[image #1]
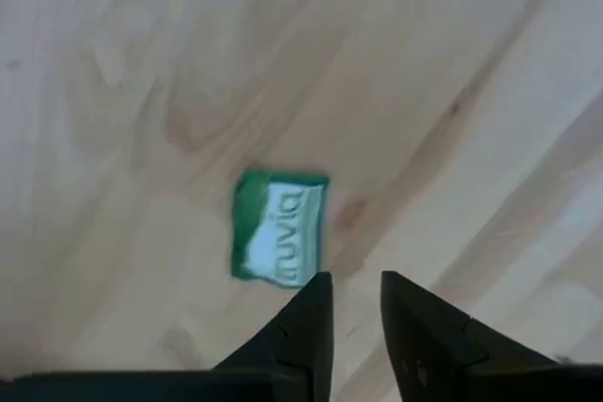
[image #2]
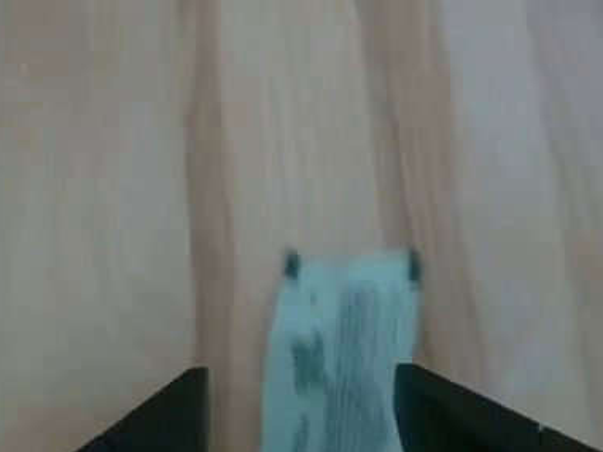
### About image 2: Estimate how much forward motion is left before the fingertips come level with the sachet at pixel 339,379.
0.3 inches

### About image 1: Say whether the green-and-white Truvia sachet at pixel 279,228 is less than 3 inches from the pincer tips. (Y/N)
Y

